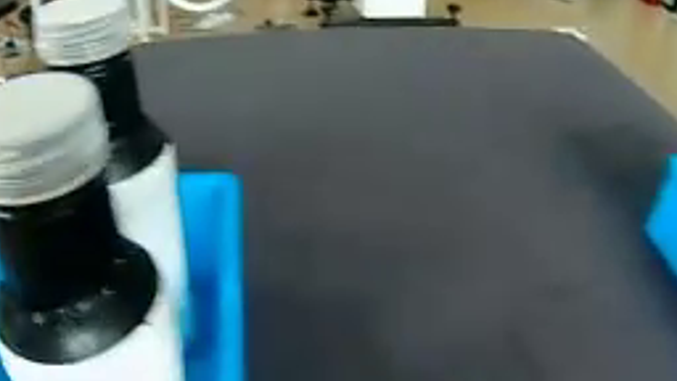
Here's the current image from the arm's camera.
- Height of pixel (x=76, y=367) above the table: 5.4in
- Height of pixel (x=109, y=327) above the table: 5.7in
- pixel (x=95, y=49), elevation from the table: 7.6in
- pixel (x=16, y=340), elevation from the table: 5.6in
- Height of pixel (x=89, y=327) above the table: 5.7in
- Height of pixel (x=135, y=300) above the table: 5.7in
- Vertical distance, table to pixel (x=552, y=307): 0.0in
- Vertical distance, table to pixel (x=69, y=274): 6.4in
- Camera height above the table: 10.6in
